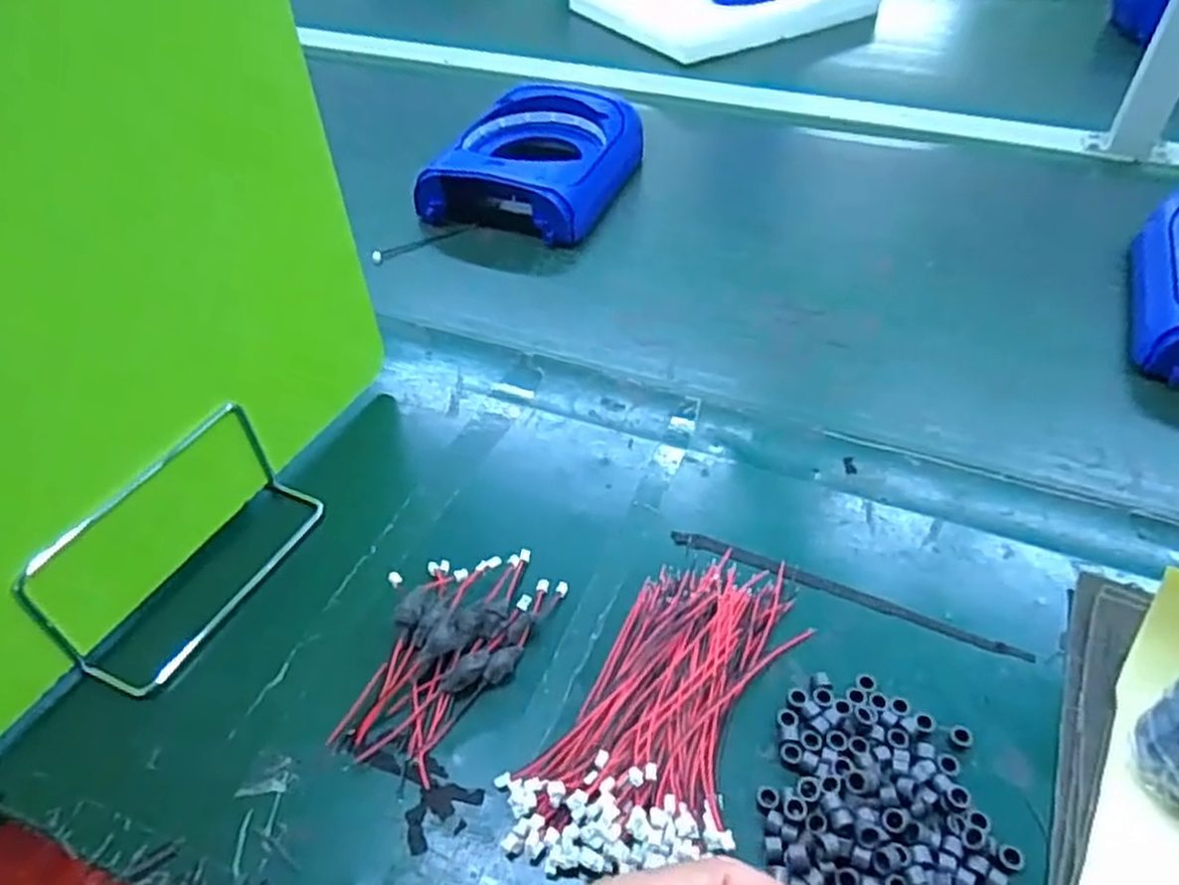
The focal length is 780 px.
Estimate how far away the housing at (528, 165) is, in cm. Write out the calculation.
Opposite edges: (424, 168), (638, 168)
Actual size ≈ 21.6 cm
Apparent size = 638 − 424 = 214 px
Distance = focal length × actual size / apparent size = 780 × 21.6 / 214 = 78.7 cm
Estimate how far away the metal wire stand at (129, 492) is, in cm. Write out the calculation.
Opposite edges: (59, 649), (273, 468)
Actual size ≈ 15.7 cm
Apparent size = √((273 − 59)² + (649 − 468)²) = 280 px
Distance = focal length × actual size / apparent size = 780 × 15.7 / 280 = 43.7 cm
